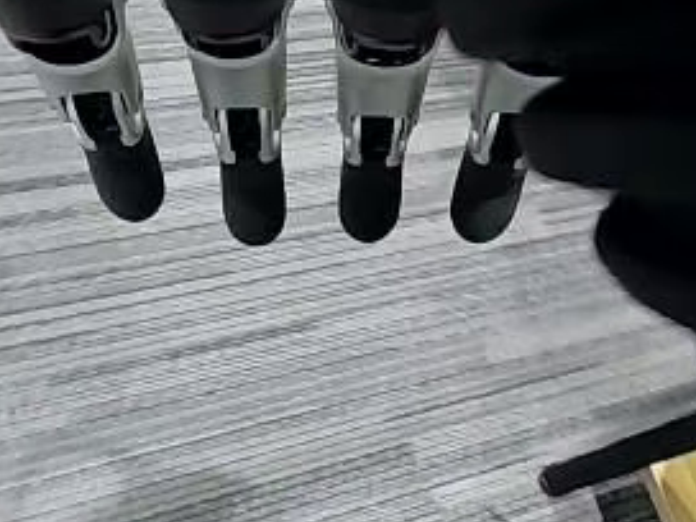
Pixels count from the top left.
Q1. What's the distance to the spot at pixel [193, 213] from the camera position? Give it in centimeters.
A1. 64.7 centimeters

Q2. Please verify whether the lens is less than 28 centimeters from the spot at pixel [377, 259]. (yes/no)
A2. no

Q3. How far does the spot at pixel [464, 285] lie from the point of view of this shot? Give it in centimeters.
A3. 68.9 centimeters

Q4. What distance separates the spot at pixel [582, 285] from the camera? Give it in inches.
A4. 28.4 inches

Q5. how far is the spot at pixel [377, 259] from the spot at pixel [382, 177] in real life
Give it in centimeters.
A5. 47.9 centimeters

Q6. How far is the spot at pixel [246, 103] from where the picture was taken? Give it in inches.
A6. 6.6 inches

